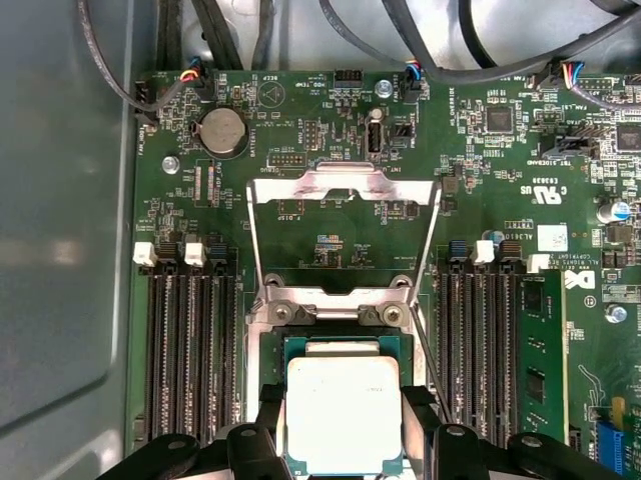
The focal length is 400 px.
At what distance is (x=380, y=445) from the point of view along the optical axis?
0.464 ft

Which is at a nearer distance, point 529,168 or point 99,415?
point 99,415

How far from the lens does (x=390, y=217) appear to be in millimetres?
174

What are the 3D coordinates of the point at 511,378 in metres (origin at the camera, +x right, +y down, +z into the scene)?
(0.080, 0.056, 0.166)

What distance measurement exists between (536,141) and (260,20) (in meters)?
0.144

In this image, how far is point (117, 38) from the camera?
165 millimetres

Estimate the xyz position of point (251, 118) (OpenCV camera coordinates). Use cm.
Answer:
(-3.1, -5.7, 17.7)

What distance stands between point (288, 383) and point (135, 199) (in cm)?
10.5

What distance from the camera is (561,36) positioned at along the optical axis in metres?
0.193

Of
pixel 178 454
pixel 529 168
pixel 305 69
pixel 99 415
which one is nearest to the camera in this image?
pixel 178 454

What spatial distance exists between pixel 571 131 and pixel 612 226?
0.150ft

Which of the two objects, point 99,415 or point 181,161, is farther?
point 181,161

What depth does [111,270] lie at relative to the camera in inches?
6.41

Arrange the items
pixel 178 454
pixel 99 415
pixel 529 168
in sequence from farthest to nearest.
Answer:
pixel 529 168, pixel 99 415, pixel 178 454

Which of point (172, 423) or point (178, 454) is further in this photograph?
point (172, 423)

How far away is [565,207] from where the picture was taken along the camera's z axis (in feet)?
0.569

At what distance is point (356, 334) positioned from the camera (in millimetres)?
154

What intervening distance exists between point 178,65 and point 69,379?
0.491 feet

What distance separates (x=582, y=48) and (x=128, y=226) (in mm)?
208

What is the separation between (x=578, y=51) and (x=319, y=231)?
0.133 metres

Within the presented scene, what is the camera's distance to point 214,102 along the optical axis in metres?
0.178

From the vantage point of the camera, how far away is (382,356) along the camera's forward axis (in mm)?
147

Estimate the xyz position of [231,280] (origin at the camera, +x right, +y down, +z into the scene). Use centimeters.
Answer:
(-3.8, 1.5, 17.0)
